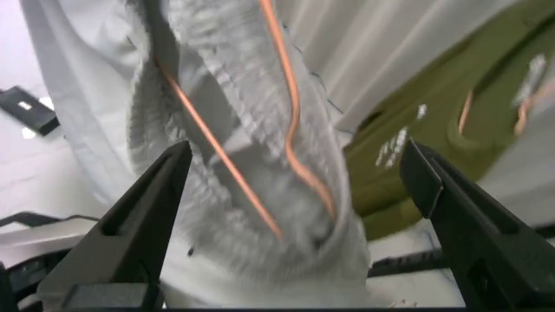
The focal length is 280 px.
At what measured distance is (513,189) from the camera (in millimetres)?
893

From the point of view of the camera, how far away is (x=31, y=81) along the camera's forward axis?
114.3 centimetres

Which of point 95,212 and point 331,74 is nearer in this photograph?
point 95,212

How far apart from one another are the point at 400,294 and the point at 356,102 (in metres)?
0.86

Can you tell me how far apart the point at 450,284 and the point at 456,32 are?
3.536ft

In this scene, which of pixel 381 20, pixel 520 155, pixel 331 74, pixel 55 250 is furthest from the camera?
pixel 331 74

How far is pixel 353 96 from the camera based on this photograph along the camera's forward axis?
1.41 m

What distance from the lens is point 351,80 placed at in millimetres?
1378

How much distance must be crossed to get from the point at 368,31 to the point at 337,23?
18.0 centimetres

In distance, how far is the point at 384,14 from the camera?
112.6 centimetres

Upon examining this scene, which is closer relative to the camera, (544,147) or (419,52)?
(544,147)

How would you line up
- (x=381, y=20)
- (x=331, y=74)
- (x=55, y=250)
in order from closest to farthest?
1. (x=55, y=250)
2. (x=381, y=20)
3. (x=331, y=74)

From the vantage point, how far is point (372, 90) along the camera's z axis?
1225mm

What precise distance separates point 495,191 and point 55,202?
1506 millimetres

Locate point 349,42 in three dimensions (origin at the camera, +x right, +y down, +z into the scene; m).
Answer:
(0.374, -0.542, 1.344)

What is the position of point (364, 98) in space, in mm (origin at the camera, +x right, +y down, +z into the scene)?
(419, -259, 1270)

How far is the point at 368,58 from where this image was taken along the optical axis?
125.7cm

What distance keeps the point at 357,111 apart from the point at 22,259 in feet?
4.23

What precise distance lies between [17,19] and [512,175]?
2.08m

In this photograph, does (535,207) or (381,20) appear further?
(381,20)

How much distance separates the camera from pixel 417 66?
105.3 centimetres

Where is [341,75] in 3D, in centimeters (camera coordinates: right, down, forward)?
(34.9, -40.3, 141.9)

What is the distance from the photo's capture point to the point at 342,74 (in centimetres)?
141.1
